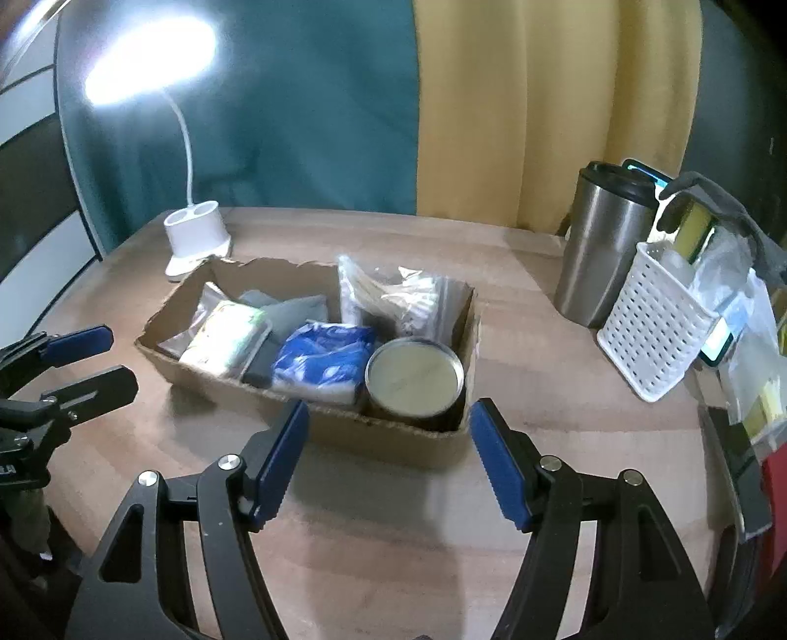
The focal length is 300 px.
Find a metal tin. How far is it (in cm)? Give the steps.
Position in the image: (397, 343)
Edge pixels: (364, 378), (464, 378)
Apparent size = 464 - 364 = 100 px
Actual size ≈ 5.5 cm
Distance from the camera = focal length · actual size / apparent size = 300 · 5.5 / 100 = 16.5 cm
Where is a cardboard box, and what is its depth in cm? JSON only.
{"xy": [386, 441], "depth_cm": 15.9}
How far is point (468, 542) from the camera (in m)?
0.149
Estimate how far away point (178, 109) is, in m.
0.237
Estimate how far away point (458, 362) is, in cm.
17.1
